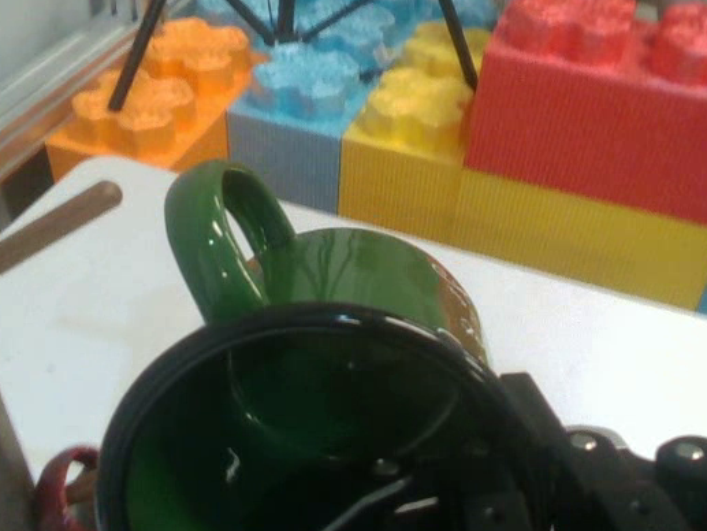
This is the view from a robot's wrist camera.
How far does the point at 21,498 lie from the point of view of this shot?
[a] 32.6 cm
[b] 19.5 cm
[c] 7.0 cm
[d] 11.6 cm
[a]
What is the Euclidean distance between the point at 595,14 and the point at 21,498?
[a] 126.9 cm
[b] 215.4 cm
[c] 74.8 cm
[c]
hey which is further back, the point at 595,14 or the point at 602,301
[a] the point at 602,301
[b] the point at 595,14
[b]
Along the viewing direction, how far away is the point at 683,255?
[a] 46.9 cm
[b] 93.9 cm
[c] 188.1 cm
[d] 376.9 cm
[b]
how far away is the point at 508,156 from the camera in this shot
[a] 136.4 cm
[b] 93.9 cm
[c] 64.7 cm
[b]
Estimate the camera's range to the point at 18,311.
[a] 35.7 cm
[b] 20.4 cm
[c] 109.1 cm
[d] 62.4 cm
[d]
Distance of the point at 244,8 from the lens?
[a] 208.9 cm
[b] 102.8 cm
[b]
